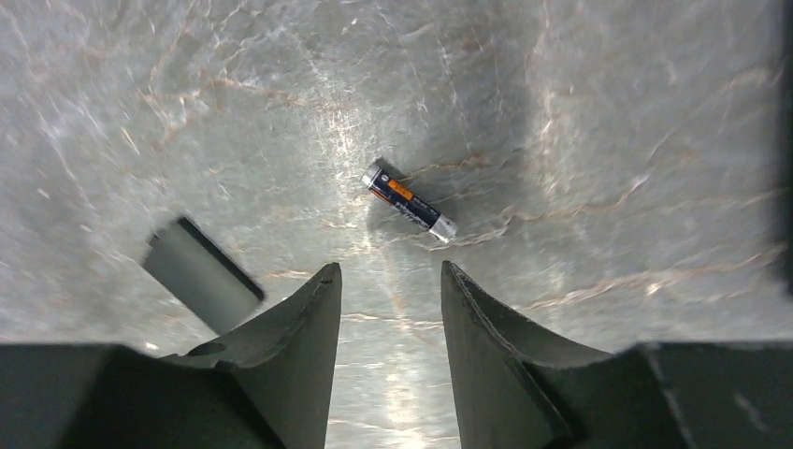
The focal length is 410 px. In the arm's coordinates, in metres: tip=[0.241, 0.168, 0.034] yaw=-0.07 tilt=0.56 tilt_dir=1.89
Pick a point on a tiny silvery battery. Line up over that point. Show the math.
Tiny silvery battery: pixel (383, 186)
Spot straight below the gripper: (405, 245)
Offset right in the picture ~ -0.008 m
Offset up in the picture ~ 0.027 m
Picture right, in the arm's axes = (cos(yaw), sin(yaw)) = (cos(-0.07), sin(-0.07)) = (0.998, -0.070)
Picture up, in the arm's axes = (-sin(yaw), cos(yaw)) = (0.070, 0.998)
Move = offset right * picture right + offset up * picture up = -0.008 * (0.998, -0.070) + 0.027 * (0.070, 0.998) = (-0.006, 0.028) m
New position = tip + move = (0.241, 0.168) + (-0.006, 0.028) = (0.235, 0.196) m
Length of the move = sqrt((-0.006)**2 + 0.028**2) = 0.029 m
Already lined up (within 0.02 m)? 0.029 >= 0.02, so no
